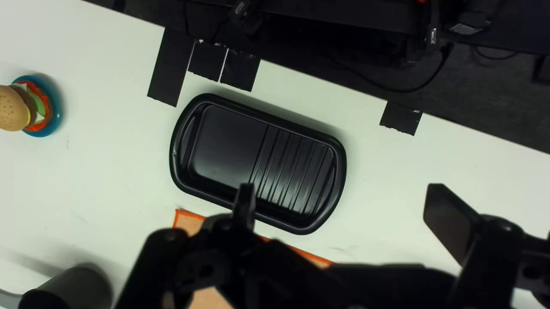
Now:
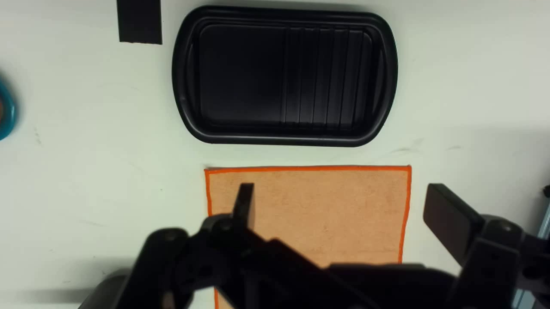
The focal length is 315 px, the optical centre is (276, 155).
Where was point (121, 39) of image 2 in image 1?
[148, 94]
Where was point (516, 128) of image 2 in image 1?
[441, 265]
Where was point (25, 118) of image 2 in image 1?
[63, 127]
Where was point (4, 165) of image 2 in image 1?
[37, 154]
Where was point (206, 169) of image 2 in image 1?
[177, 209]
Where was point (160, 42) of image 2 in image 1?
[174, 105]
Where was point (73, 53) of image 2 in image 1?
[112, 94]
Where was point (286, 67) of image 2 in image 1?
[261, 153]
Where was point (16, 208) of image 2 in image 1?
[33, 188]
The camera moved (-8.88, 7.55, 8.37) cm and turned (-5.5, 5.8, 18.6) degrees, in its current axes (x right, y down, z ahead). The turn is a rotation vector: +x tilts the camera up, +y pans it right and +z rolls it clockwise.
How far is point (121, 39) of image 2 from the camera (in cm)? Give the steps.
Same point in image 1: (148, 94)
Lens distortion: small
Corrected for the turn = (148, 94) rotated by (5.5, -5.8, -18.6) degrees = (88, 111)
Parallax in y = 111 - 39 = 72 px
Pixels from centre = 111 - 155 = -44 px
Depth = (focal length · move down - pixels from centre · move ahead) / parallax = (315 · 7.55 - (-44) · 8.37) / 72 = (2378.25 - (-368.28)) / 72 = 2746.53 / 72 = 38.1 cm
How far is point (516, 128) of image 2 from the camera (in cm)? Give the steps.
Same point in image 1: (441, 265)
Lens distortion: small
Corrected for the turn = (441, 265) rotated by (5.5, -5.8, -18.6) degrees = (419, 179)
Parallax in x = 419 - 516 = -97 px
Pixels from centre = 419 - 276 = 143 px
Depth = (focal length · move right - pixels from centre · move ahead) / parallax = (315 · (-8.88) - 143 · 8.37) / (-97) = (-2797.2 - 1196.91) / (-97) = -3994.11 / (-97) = 41.2 cm
